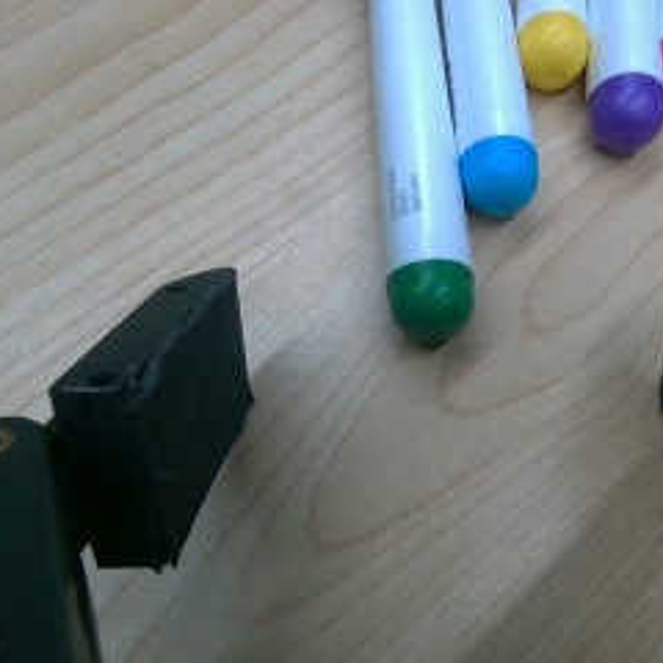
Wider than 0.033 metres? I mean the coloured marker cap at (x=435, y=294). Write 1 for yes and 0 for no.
0
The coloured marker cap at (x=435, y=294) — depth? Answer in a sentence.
In camera coordinates, the coloured marker cap at (x=435, y=294) has a depth of 96 millimetres.
